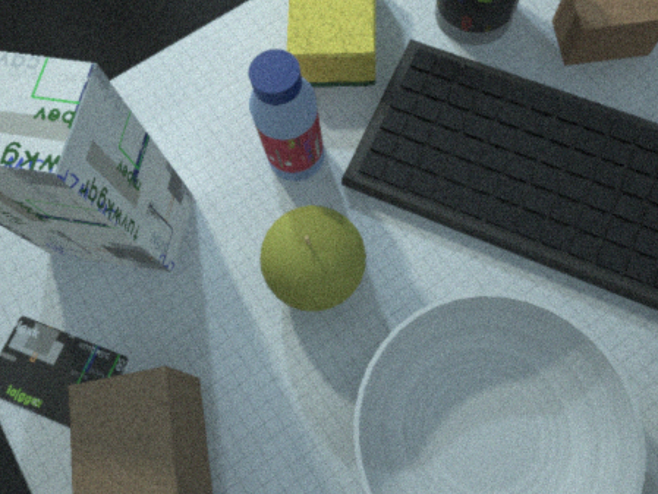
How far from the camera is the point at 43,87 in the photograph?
10.88 inches

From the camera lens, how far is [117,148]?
12.29 inches

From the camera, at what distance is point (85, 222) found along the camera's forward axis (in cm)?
32.8

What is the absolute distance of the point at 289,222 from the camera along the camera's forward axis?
1.182 ft

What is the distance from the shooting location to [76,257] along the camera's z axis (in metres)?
0.423

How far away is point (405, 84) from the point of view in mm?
432

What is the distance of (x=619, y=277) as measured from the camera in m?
0.380

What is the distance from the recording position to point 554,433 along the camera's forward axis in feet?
1.191

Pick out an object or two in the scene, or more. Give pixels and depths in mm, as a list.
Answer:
- bottle [286,115]: 353 mm
- card [47,368]: 401 mm
- box [611,18]: 408 mm
